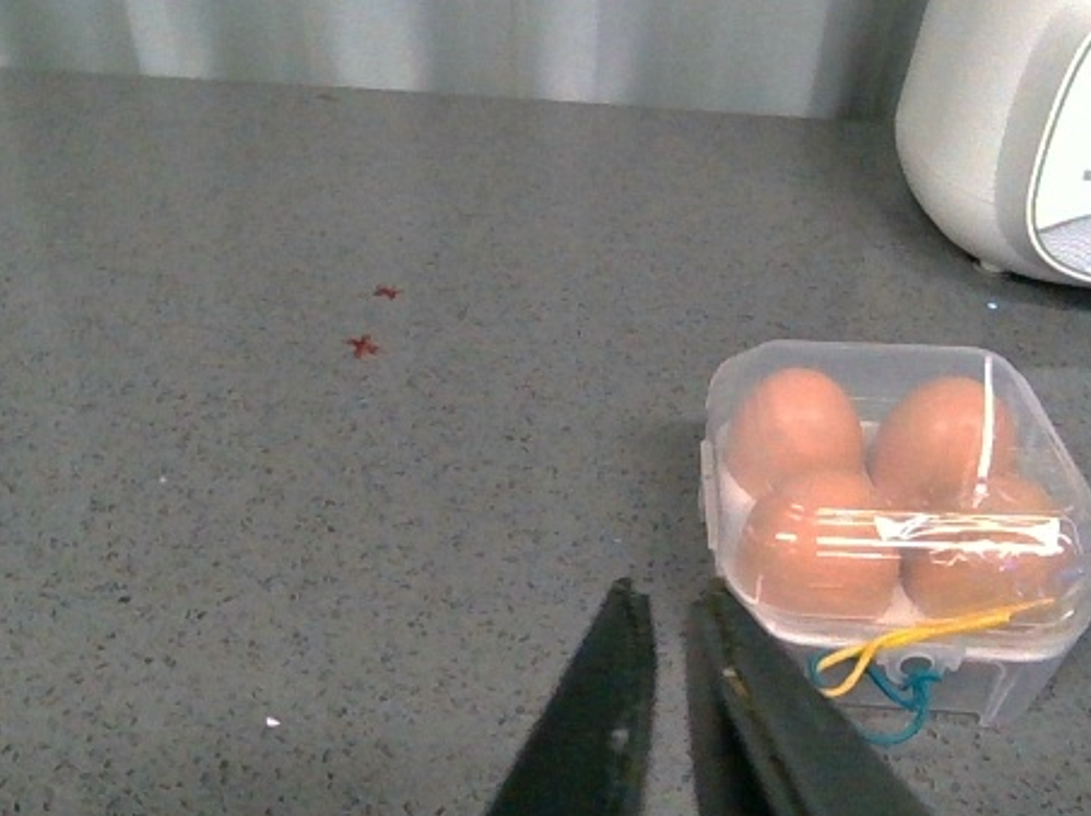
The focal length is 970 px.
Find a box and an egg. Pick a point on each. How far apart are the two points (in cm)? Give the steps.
Box: at (954, 552), depth ≈ 23.9 cm
Egg: at (795, 422), depth ≈ 28.3 cm
Difference across the image ≈ 4.4 cm
Depth difference = 28.3 - 23.9 = 4.4 cm
Total distance = √(difference across the image² + depth difference²) = √(4.4² + 4.4²) = 6.2 cm
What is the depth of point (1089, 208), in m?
0.42
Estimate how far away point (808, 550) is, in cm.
24.3
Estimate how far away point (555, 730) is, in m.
0.07
